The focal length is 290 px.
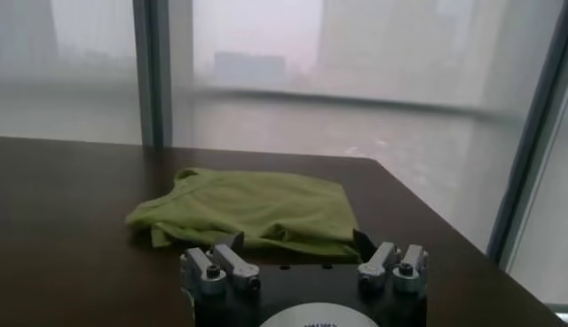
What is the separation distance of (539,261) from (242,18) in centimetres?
137.6

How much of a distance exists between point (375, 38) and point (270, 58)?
0.336m

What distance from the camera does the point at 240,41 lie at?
890 mm

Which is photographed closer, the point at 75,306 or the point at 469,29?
the point at 75,306

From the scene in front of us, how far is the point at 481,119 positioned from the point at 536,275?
668mm

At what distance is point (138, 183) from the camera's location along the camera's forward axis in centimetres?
58.3

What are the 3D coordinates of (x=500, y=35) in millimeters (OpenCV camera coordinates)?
(686, -424, 923)

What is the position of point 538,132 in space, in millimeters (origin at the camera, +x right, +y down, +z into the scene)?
(831, -119, 954)

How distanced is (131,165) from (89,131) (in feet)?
1.270

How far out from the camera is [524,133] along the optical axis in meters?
0.986

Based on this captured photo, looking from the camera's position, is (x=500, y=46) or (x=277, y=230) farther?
(x=500, y=46)

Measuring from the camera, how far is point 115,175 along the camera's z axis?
61.2cm

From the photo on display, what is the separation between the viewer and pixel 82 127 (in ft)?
3.016

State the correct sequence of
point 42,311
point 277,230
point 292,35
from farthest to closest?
point 292,35 → point 277,230 → point 42,311

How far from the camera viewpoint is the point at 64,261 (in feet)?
1.176

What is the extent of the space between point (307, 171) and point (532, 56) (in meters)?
0.864

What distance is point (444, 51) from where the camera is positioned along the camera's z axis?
93.0 centimetres

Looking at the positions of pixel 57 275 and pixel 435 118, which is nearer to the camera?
pixel 57 275

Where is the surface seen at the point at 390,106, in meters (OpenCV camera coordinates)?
(0.344, -0.208, 0.966)

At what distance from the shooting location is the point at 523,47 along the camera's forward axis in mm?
934

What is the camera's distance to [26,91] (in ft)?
2.889

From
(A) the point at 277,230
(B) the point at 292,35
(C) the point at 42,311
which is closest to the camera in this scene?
(C) the point at 42,311

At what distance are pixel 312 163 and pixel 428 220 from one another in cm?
32.2
